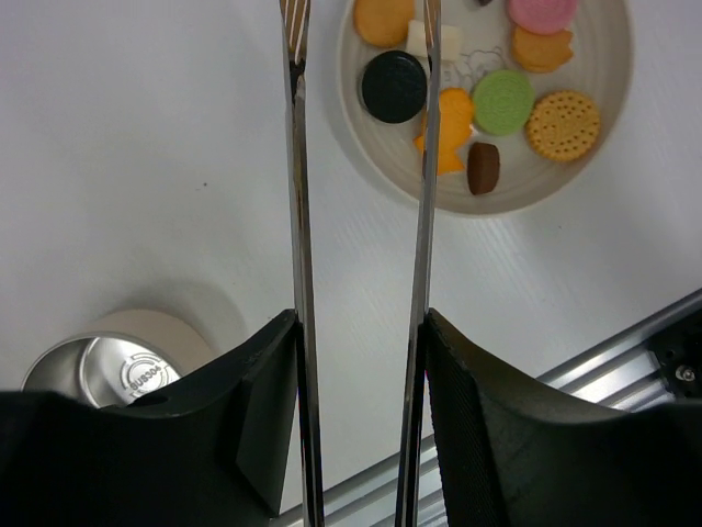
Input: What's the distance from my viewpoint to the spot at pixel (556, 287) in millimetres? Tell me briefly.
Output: Somewhere near 339 mm.
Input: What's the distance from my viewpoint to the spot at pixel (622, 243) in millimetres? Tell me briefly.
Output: Somewhere near 334 mm.
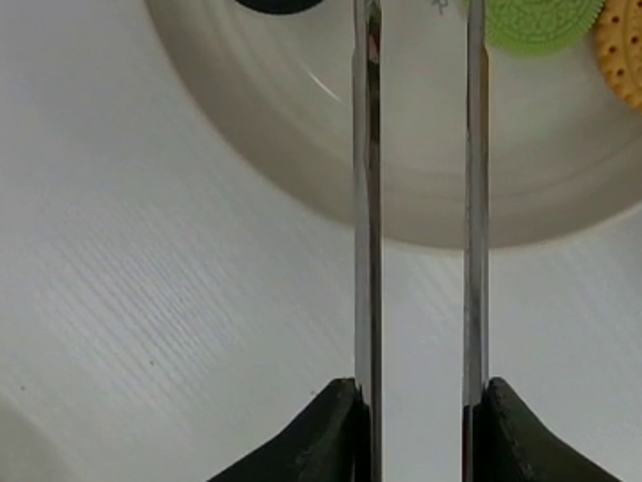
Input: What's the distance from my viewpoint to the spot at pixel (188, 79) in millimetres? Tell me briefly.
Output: Somewhere near 217 mm.
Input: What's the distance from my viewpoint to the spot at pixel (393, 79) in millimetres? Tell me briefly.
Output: Somewhere near 229 mm.
